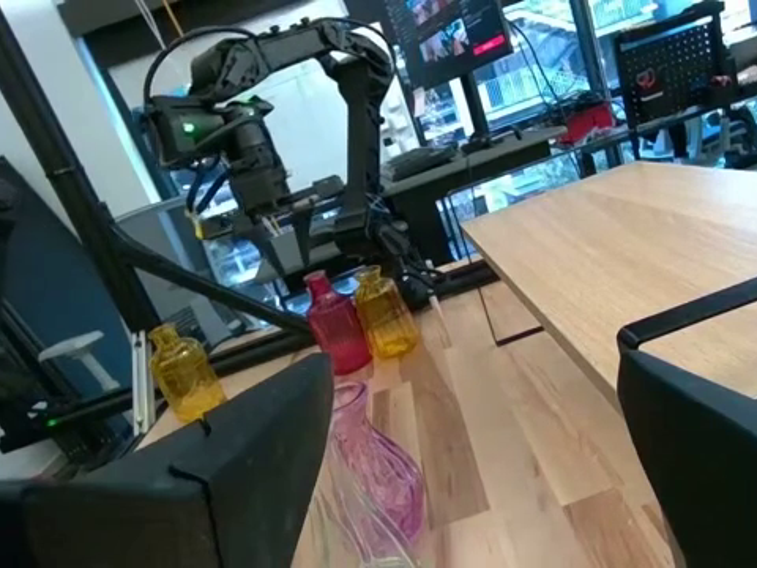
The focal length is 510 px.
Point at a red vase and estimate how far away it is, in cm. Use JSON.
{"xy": [336, 330], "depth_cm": 63.9}
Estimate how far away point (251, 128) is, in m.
0.581
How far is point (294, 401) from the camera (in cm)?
8.1
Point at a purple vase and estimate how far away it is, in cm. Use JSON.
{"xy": [382, 466], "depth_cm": 43.2}
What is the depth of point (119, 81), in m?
3.078
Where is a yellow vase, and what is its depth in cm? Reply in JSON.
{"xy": [186, 379], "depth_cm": 62.6}
